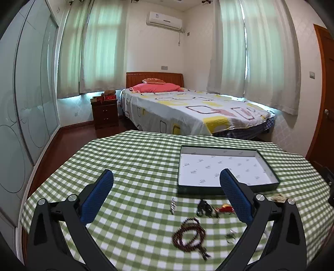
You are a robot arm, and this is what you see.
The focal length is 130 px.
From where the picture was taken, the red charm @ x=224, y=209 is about 9.6 inches away.
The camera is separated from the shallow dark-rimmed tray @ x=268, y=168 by 13.5 inches.
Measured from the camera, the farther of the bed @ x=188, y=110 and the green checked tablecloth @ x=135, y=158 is the bed.
